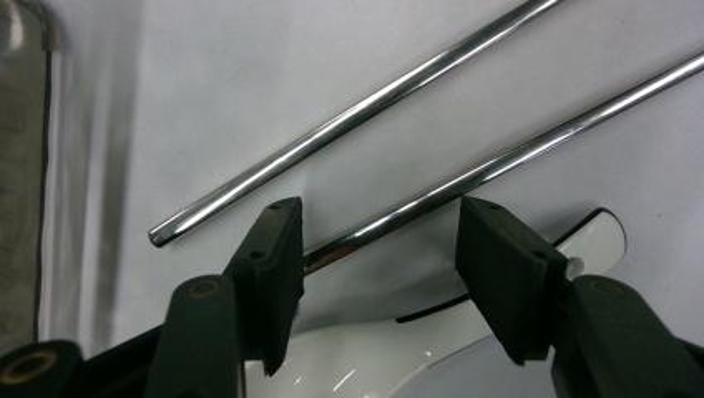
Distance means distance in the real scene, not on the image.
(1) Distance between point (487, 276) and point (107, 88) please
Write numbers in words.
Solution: twelve centimetres
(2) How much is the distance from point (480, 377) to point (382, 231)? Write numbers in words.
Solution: six centimetres
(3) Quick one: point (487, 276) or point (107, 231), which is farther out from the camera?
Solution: point (107, 231)
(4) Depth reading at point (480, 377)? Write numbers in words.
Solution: twelve centimetres
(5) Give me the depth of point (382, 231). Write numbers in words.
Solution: eleven centimetres
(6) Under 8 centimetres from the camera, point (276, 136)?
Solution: no
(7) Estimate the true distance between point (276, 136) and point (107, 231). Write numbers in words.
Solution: seven centimetres
